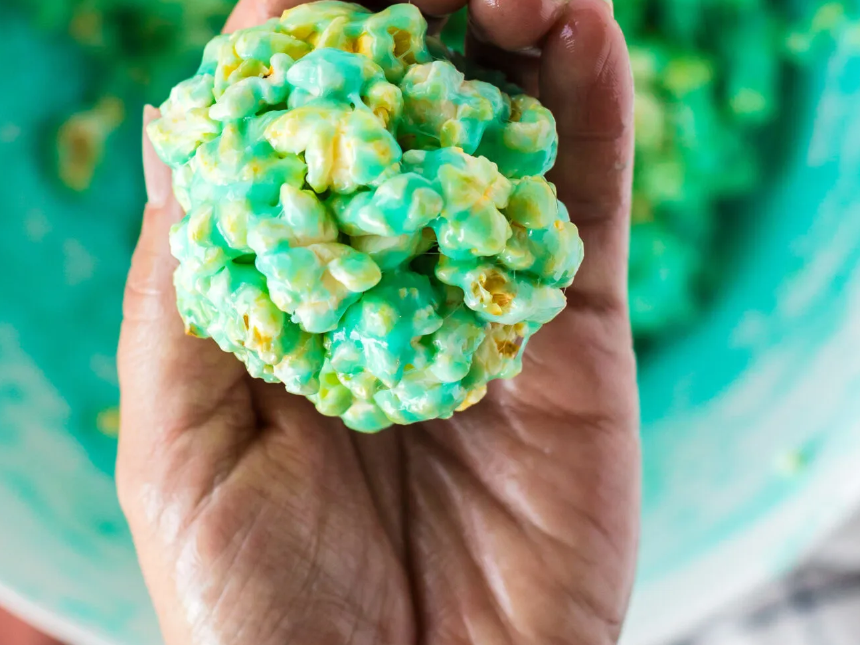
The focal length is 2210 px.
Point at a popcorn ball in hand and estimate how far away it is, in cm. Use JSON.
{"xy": [364, 214], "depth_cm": 32.3}
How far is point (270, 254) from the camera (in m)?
0.32
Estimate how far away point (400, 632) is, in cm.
38.8
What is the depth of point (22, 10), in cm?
47.6
